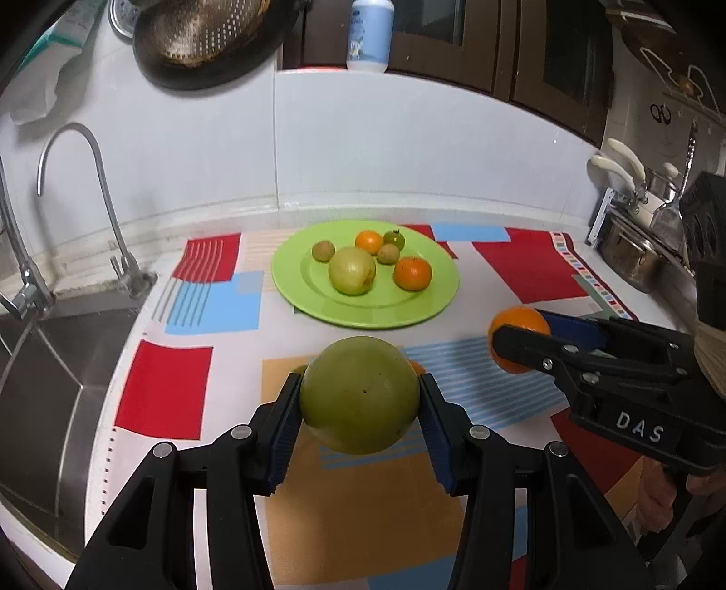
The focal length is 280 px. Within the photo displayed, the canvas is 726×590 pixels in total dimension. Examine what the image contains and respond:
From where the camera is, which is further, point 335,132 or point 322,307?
point 335,132

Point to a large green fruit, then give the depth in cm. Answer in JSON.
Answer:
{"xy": [359, 395], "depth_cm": 8.9}

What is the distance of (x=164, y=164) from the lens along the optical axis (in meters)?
0.291

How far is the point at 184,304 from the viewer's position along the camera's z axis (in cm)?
27.2

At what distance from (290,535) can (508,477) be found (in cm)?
14.7

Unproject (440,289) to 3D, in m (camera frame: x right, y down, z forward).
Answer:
(0.090, -0.021, 0.300)

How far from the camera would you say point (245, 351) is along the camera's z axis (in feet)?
0.779

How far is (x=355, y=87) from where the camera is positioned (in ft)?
0.937

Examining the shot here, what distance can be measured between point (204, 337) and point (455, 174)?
42.5cm

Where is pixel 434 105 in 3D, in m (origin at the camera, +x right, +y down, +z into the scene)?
(0.108, -0.294, 0.316)

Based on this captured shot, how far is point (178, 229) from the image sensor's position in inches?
13.81

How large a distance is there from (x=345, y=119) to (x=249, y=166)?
14.8 cm

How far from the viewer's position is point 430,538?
5.10 inches

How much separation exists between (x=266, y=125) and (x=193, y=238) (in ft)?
0.661

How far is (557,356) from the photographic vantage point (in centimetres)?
10.1

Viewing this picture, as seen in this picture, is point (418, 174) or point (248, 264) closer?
point (248, 264)

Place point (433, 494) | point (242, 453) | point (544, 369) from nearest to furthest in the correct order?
point (242, 453) → point (544, 369) → point (433, 494)

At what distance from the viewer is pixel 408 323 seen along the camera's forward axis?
10.05 inches

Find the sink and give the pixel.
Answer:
[54,363]
